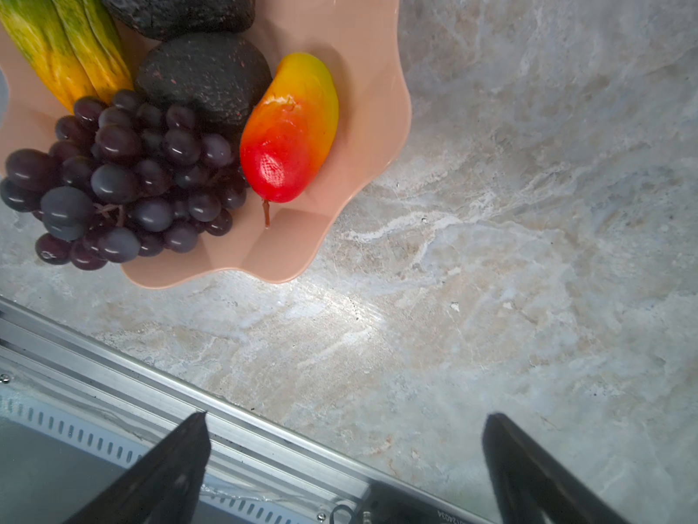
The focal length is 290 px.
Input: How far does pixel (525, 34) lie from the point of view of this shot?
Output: about 0.195 m
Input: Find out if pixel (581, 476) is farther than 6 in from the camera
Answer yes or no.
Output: yes
